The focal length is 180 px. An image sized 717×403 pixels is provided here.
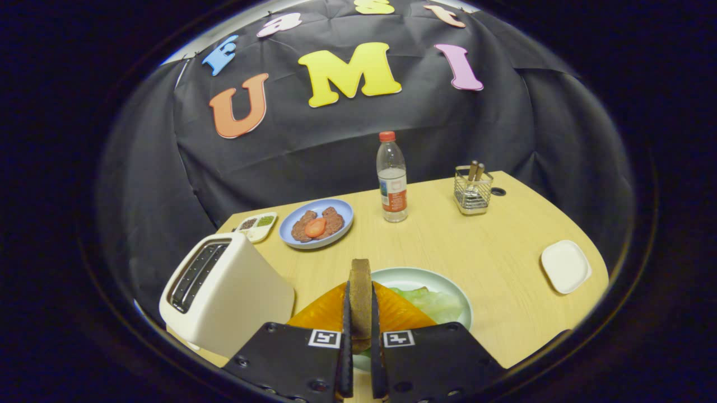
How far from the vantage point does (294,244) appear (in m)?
0.385

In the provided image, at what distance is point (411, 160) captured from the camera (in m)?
0.685

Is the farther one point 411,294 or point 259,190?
point 259,190

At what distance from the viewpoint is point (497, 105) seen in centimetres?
51.6

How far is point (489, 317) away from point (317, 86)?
0.882 meters

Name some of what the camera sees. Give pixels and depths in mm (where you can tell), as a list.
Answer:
- table (493,252): 271 mm
- greens (434,302): 199 mm
- small white tray (566,266)
- toaster (224,290)
- brown bread slice (360,299): 105 mm
- wire holder (474,193)

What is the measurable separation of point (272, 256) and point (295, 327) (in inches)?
15.33

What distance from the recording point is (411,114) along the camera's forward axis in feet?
1.932

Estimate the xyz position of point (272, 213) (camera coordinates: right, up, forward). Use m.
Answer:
(-0.322, -0.034, 0.579)

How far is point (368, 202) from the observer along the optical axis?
1.825 ft

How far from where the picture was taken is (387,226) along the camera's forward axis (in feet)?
1.398

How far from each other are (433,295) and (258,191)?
2.645 feet

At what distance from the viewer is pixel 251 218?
0.571 m

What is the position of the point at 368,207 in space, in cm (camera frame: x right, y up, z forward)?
(1.3, -0.7, 52.7)

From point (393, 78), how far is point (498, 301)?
31.80 inches

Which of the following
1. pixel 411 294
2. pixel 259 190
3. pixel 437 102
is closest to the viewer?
pixel 411 294

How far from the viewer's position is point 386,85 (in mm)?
531

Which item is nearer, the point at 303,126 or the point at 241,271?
the point at 241,271
